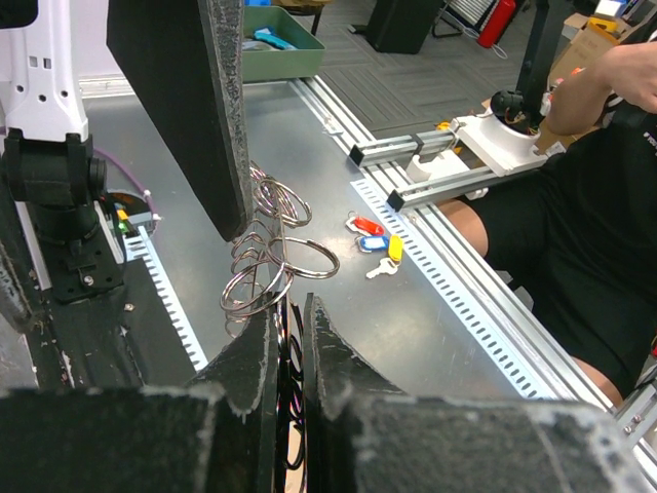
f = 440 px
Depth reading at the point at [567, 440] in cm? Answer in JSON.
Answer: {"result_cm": 3.2}
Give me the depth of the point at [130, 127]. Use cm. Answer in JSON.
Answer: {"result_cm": 65.3}
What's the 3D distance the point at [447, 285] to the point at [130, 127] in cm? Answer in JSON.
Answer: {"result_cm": 52.8}
